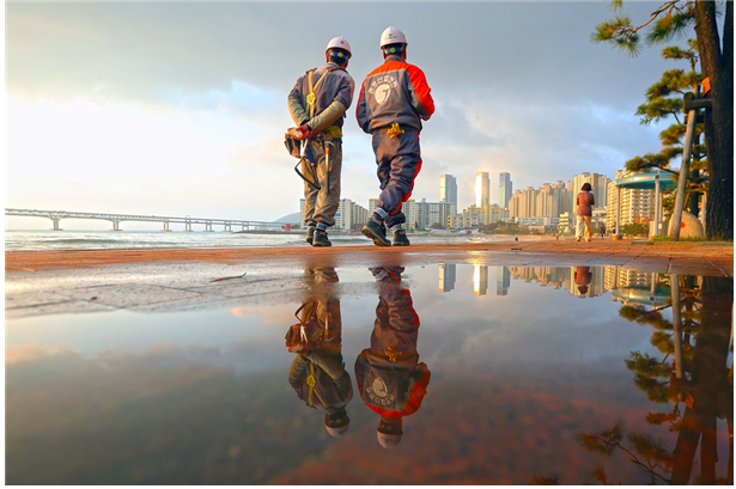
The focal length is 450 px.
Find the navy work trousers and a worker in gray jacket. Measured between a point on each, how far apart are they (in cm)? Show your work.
Navy work trousers: at (396, 171), depth ≈ 372.5 cm
Worker in gray jacket: at (321, 135), depth ≈ 388.6 cm
Offset across the image ≈ 72.9 cm
Depth offset = 388.6 − 372.5 = 16.1 cm
Total distance = √(offset across the image² + depth offset²) = √(72.9² + 16.1²) = 74.7 cm
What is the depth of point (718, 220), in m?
5.636
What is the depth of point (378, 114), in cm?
372.8
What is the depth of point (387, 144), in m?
3.746
